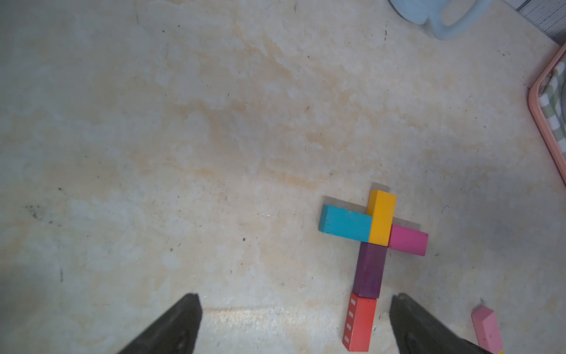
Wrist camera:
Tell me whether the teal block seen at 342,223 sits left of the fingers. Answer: No
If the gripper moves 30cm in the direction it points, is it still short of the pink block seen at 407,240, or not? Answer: No
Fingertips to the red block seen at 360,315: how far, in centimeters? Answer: 17.8cm
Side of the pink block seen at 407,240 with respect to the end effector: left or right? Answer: Right
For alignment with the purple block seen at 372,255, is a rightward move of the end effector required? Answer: Yes
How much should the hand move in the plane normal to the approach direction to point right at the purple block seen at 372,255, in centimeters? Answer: 9.9cm right, 8.6cm down
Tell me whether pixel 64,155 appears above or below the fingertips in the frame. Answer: Above
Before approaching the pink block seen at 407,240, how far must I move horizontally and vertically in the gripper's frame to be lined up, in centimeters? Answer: 14.9cm right, 8.1cm down
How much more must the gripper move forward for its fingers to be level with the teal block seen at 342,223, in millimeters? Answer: 118mm
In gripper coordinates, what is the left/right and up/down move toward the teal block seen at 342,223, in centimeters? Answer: 6.1cm right, 4.8cm down
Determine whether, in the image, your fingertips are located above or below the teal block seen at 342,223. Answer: Below
